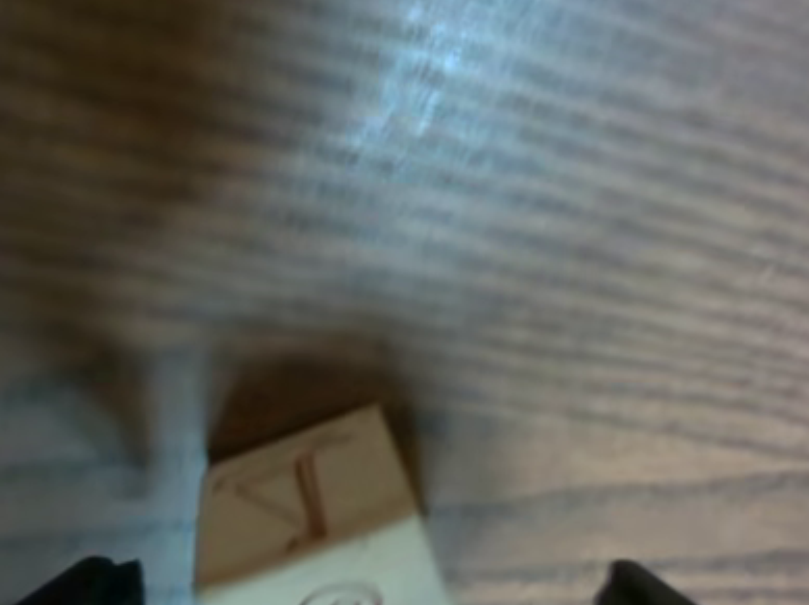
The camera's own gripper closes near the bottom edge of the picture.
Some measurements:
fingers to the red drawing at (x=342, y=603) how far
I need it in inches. roughly 0.3 in
